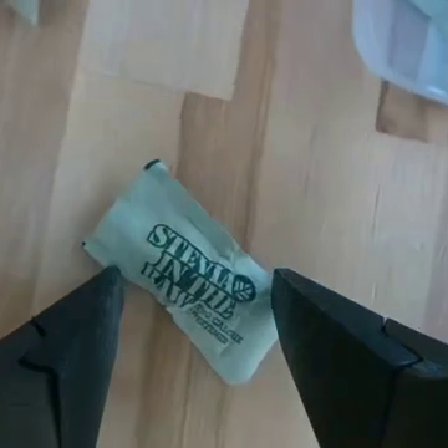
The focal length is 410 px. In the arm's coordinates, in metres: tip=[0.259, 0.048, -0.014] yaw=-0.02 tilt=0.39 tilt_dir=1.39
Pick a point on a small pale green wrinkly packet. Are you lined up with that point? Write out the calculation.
Small pale green wrinkly packet: at (176, 253)
Going straight down, the gripper lands at: (206, 290)
Gap right in the image ~ -0.008 m
Gap up in the image ~ 0.010 m
Image right, in the arm's axes = (cos(yaw), sin(yaw)) = (cos(-0.02), sin(-0.02)) = (1.000, -0.020)
Image up, in the arm's axes = (-sin(yaw), cos(yaw)) = (0.020, 1.000)
Move = gap right * image right + gap up * image up = -0.008 * (1.000, -0.020) + 0.010 * (0.020, 1.000) = (-0.008, 0.010) m
Goal = tip + move = (0.259, 0.048) + (-0.008, 0.010) = (0.251, 0.058) m
Length of the move = sqrt((-0.008)**2 + 0.010**2) = 0.013 m
Lined up (within 0.02 m)? 0.013 < 0.02, so yes
